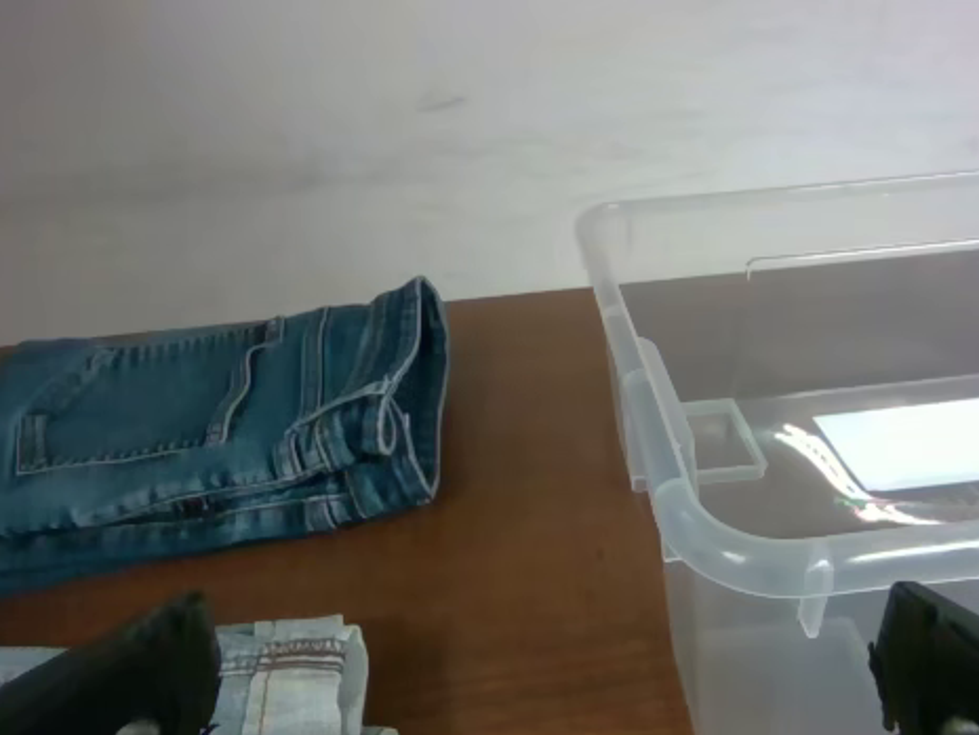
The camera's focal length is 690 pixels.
In which lateral direction, left or right, does the blue-grey garment at (194, 441) sit relative to the gripper?
Left

how far till the fingertips are even with the blue-grey garment at (194, 441)
Report lengths in inches. A rough figure will do.
10 in

